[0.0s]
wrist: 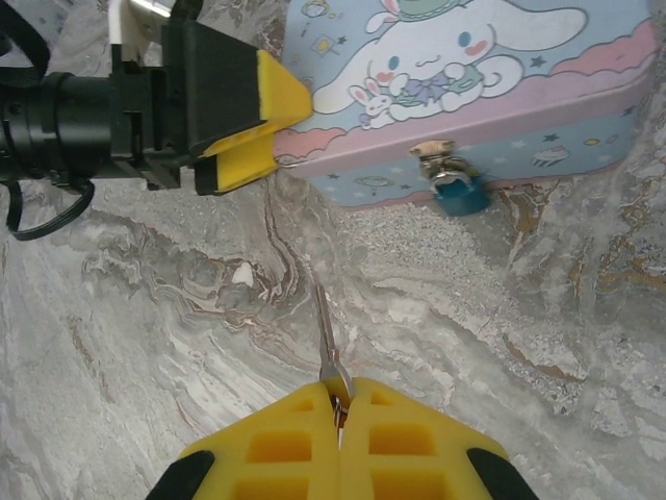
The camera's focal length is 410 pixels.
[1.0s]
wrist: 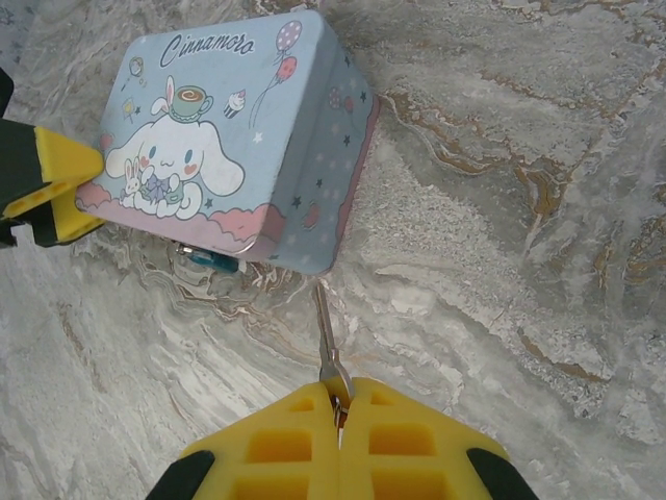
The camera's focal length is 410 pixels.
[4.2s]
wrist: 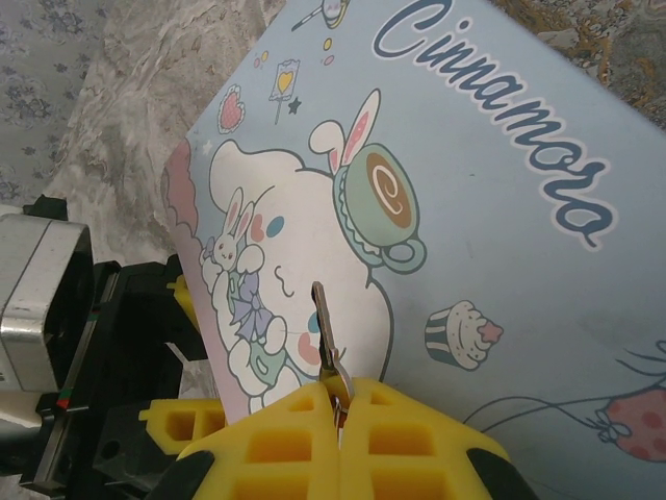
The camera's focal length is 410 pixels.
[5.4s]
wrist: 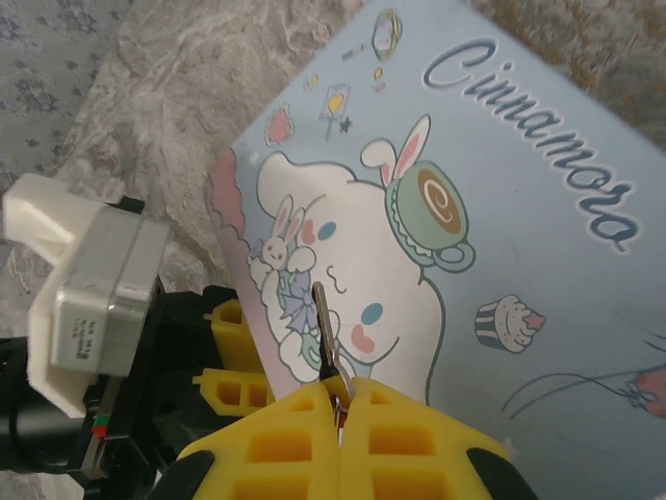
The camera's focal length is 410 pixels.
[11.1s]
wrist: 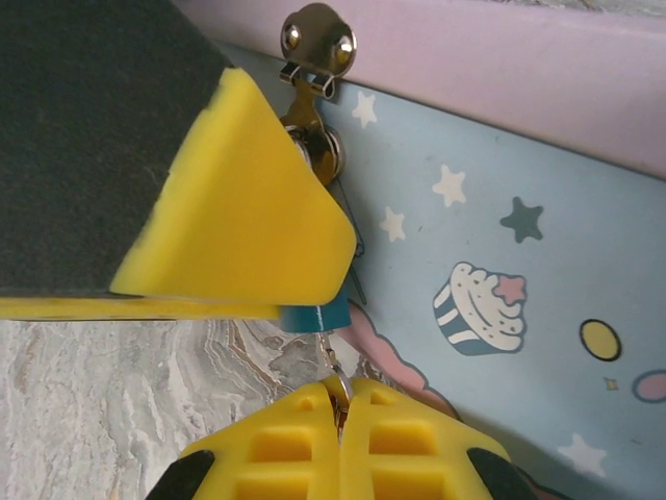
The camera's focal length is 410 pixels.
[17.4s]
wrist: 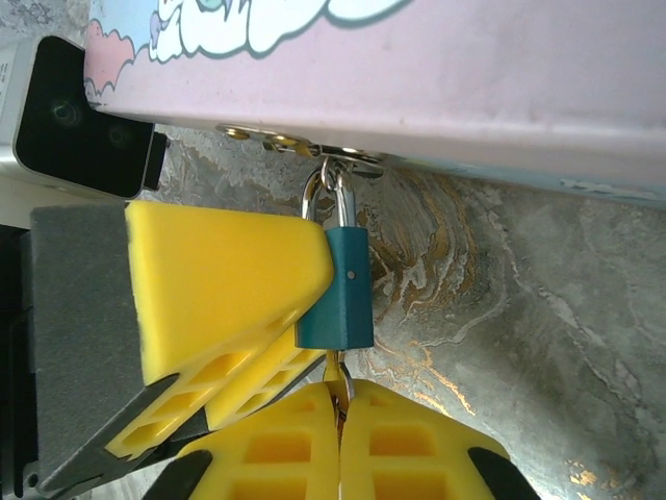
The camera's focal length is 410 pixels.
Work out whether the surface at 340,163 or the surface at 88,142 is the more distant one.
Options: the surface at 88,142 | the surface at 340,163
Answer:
the surface at 88,142
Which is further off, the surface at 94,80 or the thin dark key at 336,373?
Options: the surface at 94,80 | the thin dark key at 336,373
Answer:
the surface at 94,80
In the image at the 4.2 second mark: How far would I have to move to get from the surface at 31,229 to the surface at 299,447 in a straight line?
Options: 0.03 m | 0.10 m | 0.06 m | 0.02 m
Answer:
0.10 m
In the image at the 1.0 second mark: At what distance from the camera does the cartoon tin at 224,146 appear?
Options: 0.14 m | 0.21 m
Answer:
0.21 m
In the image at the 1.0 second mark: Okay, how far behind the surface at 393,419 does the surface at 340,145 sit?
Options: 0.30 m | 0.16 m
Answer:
0.16 m
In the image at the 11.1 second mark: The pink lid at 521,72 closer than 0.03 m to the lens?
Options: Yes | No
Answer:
No
